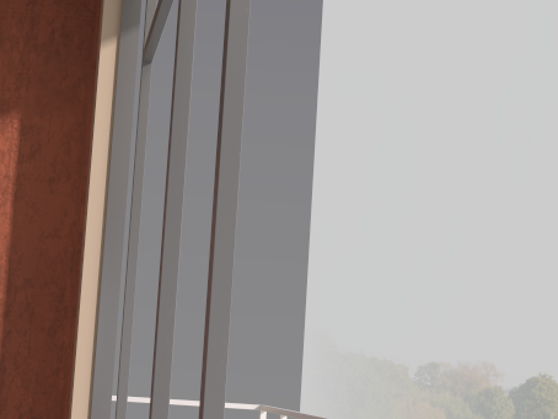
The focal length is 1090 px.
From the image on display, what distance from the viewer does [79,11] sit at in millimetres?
5722

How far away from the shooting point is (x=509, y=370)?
69.1 feet

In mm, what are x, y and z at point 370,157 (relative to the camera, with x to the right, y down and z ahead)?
(1906, -1076, 23131)

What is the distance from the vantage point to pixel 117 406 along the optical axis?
3.94 metres

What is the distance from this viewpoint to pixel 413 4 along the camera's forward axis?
23257mm

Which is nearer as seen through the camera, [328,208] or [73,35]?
[73,35]

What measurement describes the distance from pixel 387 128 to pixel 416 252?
2714 mm

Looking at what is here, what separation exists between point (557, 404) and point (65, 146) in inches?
657

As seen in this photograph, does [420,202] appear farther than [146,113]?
Yes

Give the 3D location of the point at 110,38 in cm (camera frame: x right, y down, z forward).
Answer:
(-80, -81, 515)

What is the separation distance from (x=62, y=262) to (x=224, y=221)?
3804 mm

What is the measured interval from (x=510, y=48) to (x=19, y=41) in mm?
17671

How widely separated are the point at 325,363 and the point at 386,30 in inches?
281

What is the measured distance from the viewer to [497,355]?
69.6 feet

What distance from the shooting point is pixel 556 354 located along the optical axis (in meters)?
20.7

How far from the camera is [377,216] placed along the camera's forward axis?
2285 cm

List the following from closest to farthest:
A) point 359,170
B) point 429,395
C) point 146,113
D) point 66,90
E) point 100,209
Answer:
point 146,113
point 100,209
point 66,90
point 429,395
point 359,170

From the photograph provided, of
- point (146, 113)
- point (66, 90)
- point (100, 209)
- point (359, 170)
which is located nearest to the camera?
point (146, 113)

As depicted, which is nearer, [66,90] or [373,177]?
[66,90]

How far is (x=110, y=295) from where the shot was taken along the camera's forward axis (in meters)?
4.95

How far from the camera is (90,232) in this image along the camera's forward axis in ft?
16.4

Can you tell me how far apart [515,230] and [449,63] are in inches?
148

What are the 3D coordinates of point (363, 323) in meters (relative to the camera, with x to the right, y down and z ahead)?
(1.73, 2.36, 22.59)
